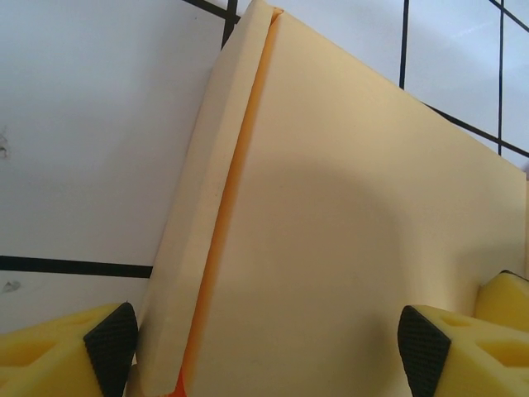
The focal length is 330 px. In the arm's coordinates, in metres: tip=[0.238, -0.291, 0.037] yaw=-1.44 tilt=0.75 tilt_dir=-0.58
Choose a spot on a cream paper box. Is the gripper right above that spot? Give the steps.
Cream paper box: pixel (355, 232)
Spot straight below the gripper: (267, 319)
Gap right in the picture ≈ 0.022 m
Gap up in the picture ≈ 0.024 m
Picture right, in the arm's axes = (cos(yaw), sin(yaw)) = (cos(-1.44), sin(-1.44)) = (0.130, -0.991)
Picture up, in the arm's axes = (-sin(yaw), cos(yaw)) = (0.991, 0.130)
Move = gap right × picture right + gap up × picture up = 0.022 × (0.130, -0.991) + 0.024 × (0.991, 0.130) = (0.027, -0.019) m
Target = tip + move = (0.238, -0.291) + (0.027, -0.019) = (0.265, -0.310) m
Length of the move = √(0.027² + (-0.019)²) = 0.033 m
Lined up (within 0.02 m)? 0.033 ≥ 0.02, so no
